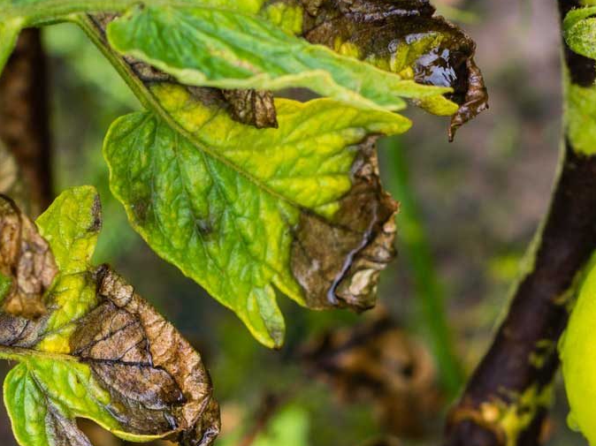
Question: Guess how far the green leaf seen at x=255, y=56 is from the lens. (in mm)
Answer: 273

